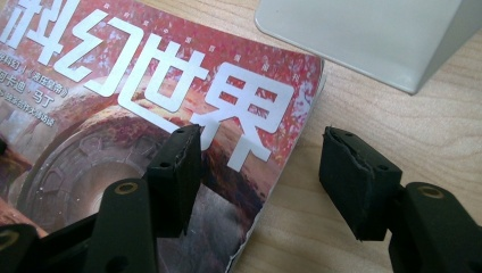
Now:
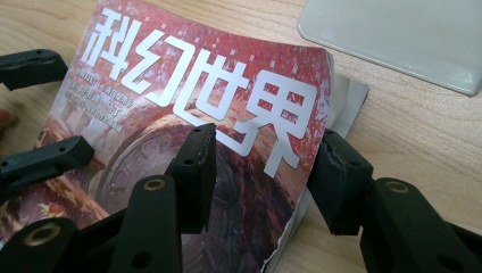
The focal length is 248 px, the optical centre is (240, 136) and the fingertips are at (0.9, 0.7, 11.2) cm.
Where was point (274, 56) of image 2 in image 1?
[240, 50]
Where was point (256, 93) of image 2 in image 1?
[217, 85]
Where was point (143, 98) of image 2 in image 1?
[82, 86]
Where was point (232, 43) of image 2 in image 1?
[187, 30]
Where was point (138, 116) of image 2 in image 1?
[75, 107]
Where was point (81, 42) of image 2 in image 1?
[0, 19]
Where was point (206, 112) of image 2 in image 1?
[157, 102]
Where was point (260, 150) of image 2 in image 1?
[223, 144]
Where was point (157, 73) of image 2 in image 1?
[99, 58]
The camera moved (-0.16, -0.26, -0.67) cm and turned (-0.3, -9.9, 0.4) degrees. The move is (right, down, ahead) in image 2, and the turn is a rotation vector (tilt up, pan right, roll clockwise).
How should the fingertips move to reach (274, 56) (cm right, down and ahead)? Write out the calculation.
In image 1: (240, 50)
Lens distortion: small
Without the rotation = (240, 50) rotated by (0.3, 9.9, -0.4) degrees = (283, 47)
Parallax in x = 283 - 274 = 9 px, too small to triangulate
Estimated depth ≈ 9.7 cm
Right of the camera = (x - centre x) · depth / focal length = (274 - 240) · 9.7 / 248 = 1.3 cm
Down from the camera = (y - centre y) · depth / focal length = (56 - 136) · 9.7 / 248 = -3.1 cm
Offset = (right, down, depth) - fingertips = (1.3, -3.1, 9.7) - (0.9, 0.7, 11.2) = (0.4, -3.8, -1.5) cm
If I closed now, would that point be between the fingertips? no
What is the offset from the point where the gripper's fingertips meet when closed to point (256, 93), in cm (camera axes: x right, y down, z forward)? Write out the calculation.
In image 1: (217, 85)
Lens distortion: small
Without the rotation = (217, 85) rotated by (0.3, 9.9, -0.4) degrees = (260, 84)
Parallax in y = 84 - 93 = -9 px, too small to triangulate
Estimated depth ≈ 10.0 cm
Right of the camera = (x - centre x) · depth / focal length = (256 - 240) · 10.0 / 248 = 0.6 cm
Down from the camera = (y - centre y) · depth / focal length = (93 - 136) · 10.0 / 248 = -1.7 cm
Offset = (right, down, depth) - fingertips = (0.6, -1.7, 10.0) - (0.9, 0.7, 11.2) = (-0.3, -2.4, -1.2) cm
If I closed now, would that point be between the fingertips? no
